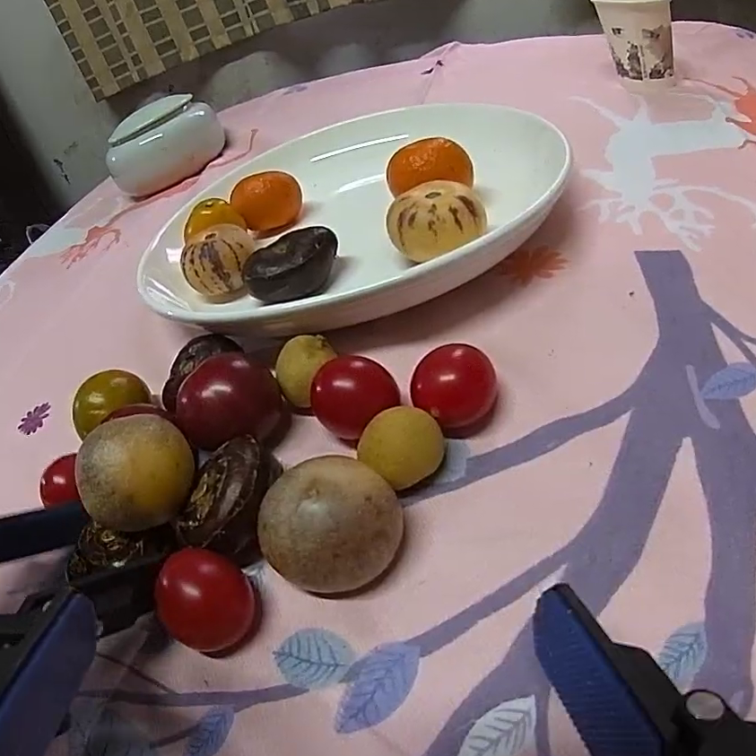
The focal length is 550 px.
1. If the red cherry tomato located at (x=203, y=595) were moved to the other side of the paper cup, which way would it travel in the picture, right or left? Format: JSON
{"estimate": "right"}
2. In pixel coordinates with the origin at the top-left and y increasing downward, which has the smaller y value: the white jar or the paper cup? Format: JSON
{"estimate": "the paper cup"}
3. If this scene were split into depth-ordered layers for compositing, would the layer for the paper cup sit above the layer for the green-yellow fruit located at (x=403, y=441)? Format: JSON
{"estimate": "no"}
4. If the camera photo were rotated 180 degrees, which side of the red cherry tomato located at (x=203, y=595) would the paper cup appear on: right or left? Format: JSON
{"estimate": "left"}
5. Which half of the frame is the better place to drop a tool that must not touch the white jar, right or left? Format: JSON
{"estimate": "right"}
